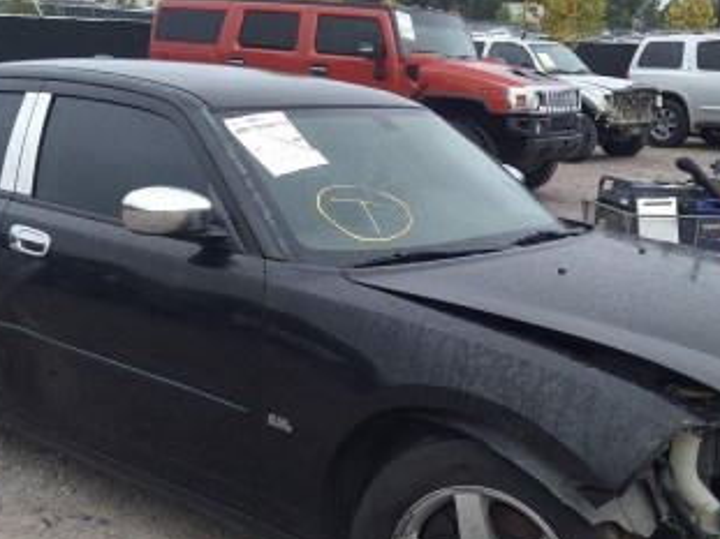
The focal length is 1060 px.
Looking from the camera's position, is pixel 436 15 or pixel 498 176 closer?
pixel 498 176

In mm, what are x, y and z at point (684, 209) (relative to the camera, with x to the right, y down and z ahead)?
(1683, -310, 5558)

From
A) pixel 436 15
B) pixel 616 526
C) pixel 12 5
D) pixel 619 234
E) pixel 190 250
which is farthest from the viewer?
pixel 12 5

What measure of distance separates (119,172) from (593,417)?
187 centimetres

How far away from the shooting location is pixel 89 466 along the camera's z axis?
379 centimetres

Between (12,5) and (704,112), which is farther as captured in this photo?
(12,5)

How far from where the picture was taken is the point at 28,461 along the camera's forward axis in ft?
13.7

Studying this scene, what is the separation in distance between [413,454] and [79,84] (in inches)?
76.6

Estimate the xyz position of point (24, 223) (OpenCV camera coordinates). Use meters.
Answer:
(-1.17, -0.16, 3.68)

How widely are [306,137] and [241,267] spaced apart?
0.65 metres

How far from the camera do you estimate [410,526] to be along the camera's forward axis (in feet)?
9.01

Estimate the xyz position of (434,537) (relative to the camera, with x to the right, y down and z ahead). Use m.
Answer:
(0.20, 0.71, 2.78)

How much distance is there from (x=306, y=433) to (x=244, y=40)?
10.2 meters

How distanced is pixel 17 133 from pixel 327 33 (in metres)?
8.46

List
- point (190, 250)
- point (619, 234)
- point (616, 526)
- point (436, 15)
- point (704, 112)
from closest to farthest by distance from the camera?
1. point (616, 526)
2. point (190, 250)
3. point (619, 234)
4. point (436, 15)
5. point (704, 112)

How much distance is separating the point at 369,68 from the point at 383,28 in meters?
0.45

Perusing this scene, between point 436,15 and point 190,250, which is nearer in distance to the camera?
point 190,250

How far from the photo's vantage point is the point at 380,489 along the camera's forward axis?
278 cm

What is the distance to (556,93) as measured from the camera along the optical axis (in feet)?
37.2

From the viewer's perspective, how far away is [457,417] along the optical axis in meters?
2.66

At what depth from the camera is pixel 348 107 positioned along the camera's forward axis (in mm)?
3885

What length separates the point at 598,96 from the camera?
582 inches

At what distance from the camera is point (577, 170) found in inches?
569
